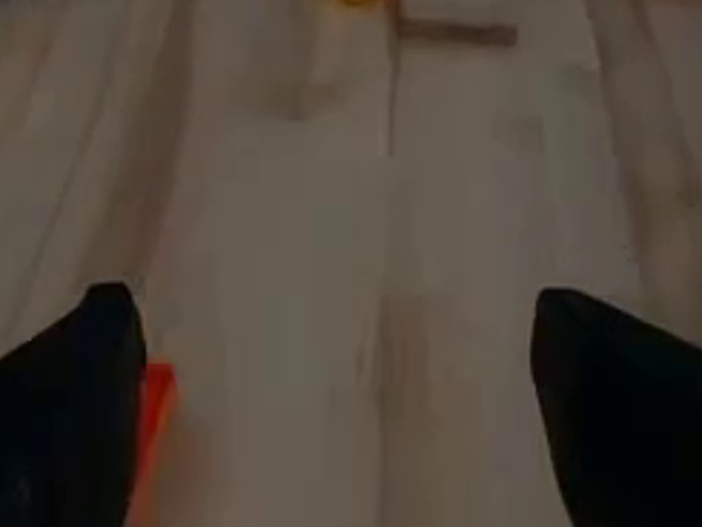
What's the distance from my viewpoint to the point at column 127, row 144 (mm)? 480 millimetres
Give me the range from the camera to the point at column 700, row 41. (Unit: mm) 655 millimetres
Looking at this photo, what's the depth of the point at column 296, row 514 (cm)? 37 centimetres
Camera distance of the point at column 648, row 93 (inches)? 24 inches
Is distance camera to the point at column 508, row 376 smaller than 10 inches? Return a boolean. false
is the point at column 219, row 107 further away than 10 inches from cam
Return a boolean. true
